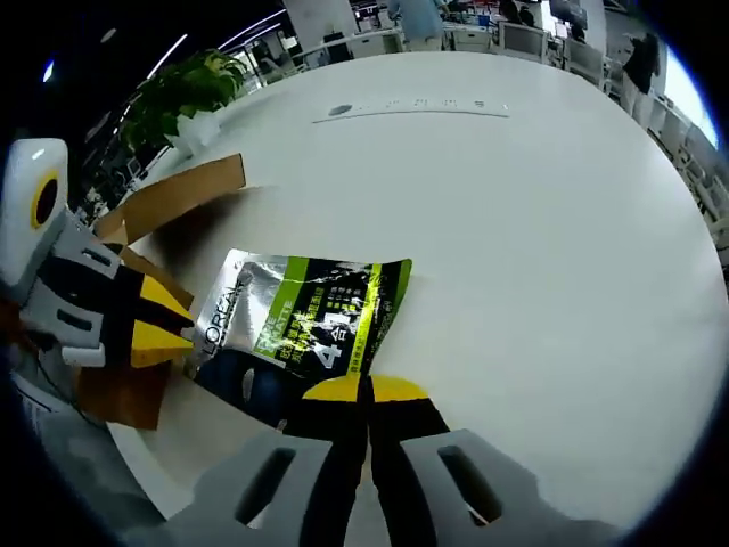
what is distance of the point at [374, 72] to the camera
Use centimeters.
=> 43.1 cm.
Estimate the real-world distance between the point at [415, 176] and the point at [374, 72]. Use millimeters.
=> 457 mm.
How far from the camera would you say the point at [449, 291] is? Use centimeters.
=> 13.7 cm.
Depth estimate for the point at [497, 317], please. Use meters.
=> 0.121 m.
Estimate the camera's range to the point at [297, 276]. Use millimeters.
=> 166 mm.
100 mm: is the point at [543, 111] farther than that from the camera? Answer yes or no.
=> Yes.
